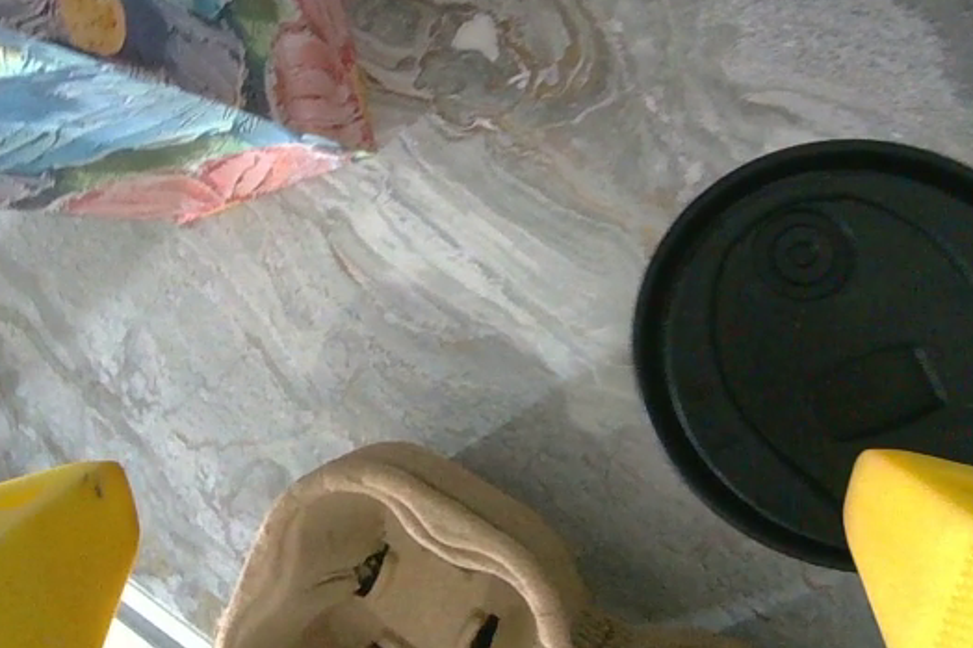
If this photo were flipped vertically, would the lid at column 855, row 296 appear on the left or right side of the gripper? Right
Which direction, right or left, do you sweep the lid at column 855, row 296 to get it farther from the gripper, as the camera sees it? Right
